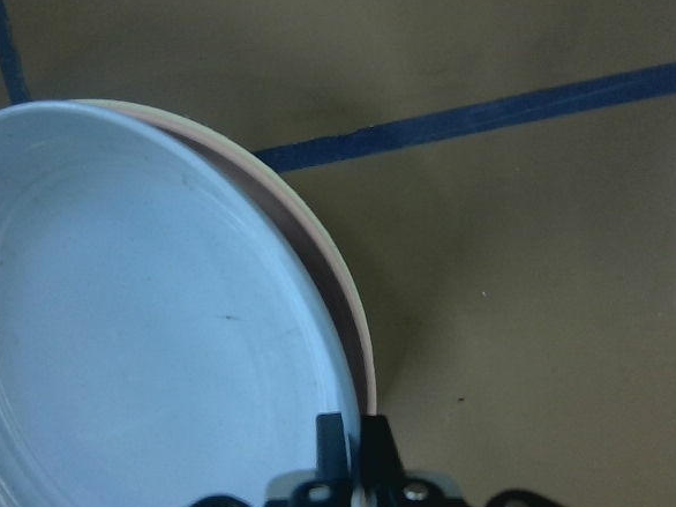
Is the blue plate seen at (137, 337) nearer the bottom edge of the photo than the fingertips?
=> No.
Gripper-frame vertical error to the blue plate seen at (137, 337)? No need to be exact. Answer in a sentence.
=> The up/down offset of the blue plate seen at (137, 337) from the tool axis, in the end effector's frame, is 2 centimeters up.
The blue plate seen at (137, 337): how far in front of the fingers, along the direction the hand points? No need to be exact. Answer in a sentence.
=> Only counting the approach direction, the blue plate seen at (137, 337) is forward of the fingertip plane by 5 centimeters.
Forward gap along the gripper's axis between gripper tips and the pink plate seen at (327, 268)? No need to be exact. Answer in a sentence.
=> For the fingertips to be even with the pink plate seen at (327, 268), the arm must advance 3 centimeters.
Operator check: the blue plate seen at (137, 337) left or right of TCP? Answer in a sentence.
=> To line up with the blue plate seen at (137, 337), the gripper must shift left.
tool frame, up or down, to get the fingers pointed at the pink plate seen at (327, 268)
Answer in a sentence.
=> For pointing at the pink plate seen at (327, 268), the required vertical shift in the gripper's own frame is up.
